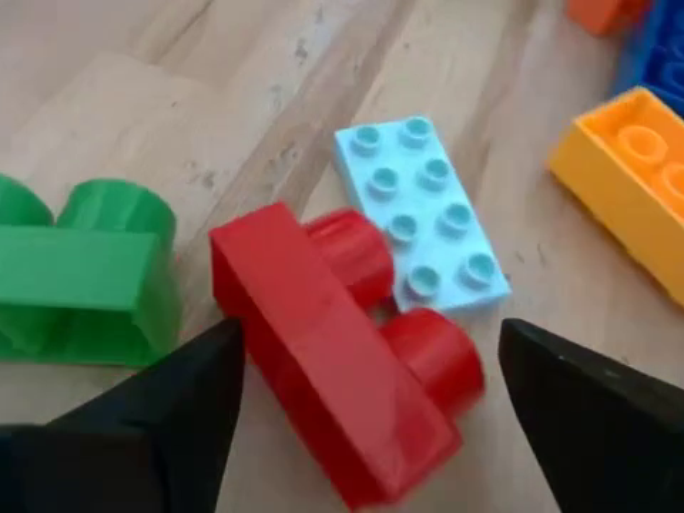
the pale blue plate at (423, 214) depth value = 0.13 m
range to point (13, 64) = 0.16 m
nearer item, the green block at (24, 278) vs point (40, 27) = the green block at (24, 278)
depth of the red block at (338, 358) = 0.09 m
